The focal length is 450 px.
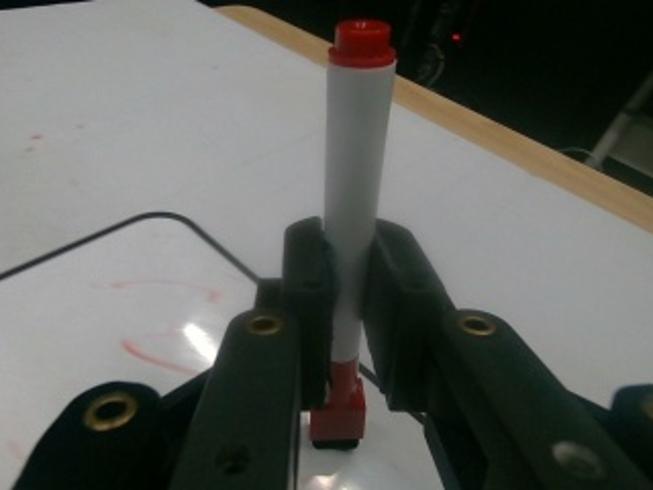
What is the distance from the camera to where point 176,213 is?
0.691 ft

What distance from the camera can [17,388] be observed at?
134mm

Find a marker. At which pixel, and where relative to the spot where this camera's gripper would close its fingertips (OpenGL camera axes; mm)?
(352, 205), offset (1, 14, 26)

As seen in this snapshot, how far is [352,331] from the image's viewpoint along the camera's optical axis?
0.101m

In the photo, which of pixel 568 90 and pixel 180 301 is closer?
pixel 180 301

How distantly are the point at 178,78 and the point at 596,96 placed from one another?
1.441 metres

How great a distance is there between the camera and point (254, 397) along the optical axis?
56mm

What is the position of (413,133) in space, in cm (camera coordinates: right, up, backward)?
(6.1, 7.9, -31.7)

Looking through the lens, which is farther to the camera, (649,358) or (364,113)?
(649,358)

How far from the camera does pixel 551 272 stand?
0.232m

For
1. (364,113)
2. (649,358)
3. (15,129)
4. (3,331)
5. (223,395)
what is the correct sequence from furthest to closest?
(15,129)
(649,358)
(3,331)
(364,113)
(223,395)

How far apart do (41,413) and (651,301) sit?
0.271m

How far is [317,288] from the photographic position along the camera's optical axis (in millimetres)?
77

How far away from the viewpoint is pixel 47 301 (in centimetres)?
15.8

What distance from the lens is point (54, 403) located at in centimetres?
13.3

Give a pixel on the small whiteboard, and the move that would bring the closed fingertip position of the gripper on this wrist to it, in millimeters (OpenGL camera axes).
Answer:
(29, 337), offset (-105, -25, -34)

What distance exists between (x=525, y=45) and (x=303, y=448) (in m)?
1.720

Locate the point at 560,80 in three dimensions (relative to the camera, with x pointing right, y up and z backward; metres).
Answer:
(0.752, 0.530, -1.456)
